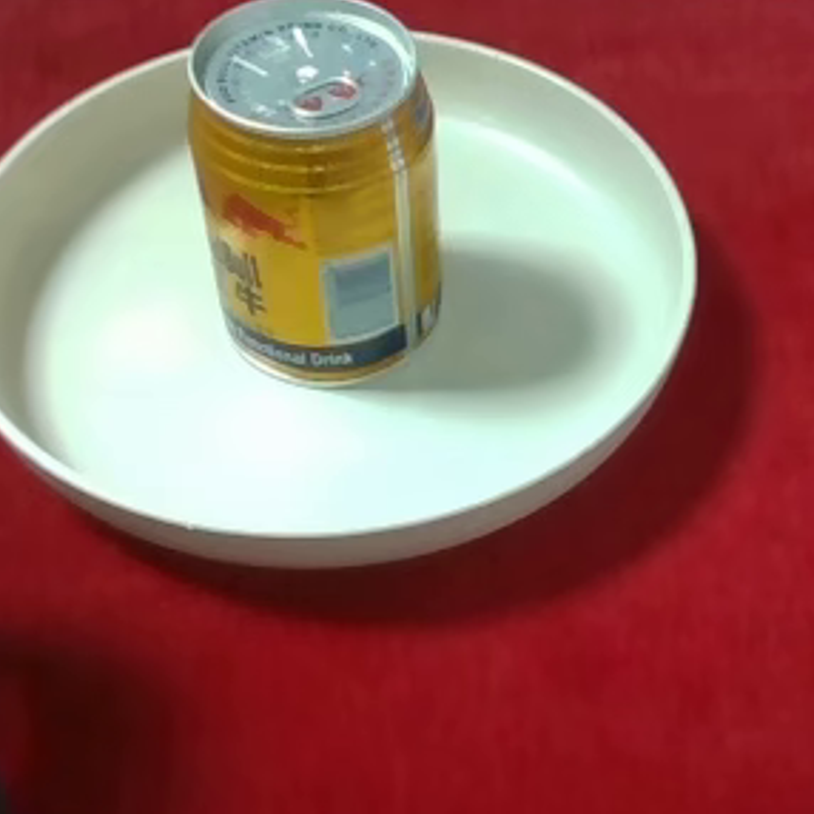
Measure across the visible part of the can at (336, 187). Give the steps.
Actual size ≈ 6.1 cm
Endpoints: (200, 193), (433, 184)
Size in pixels = sqrt((433 - 200)^2 + (193 - 184)^2) = 233 px
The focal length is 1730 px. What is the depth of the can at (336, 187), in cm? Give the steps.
Distance from the camera = focal length * actual size / size in pixels = 1730 * 6.1 / 233 = 45.3 cm
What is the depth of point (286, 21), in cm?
46.9
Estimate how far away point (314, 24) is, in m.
0.469
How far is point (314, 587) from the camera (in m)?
0.456
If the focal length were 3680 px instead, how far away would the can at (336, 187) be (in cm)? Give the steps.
Distance from the camera = focal length * actual size / size in pixels = 3680 * 6.1 / 233 = 96.3 cm
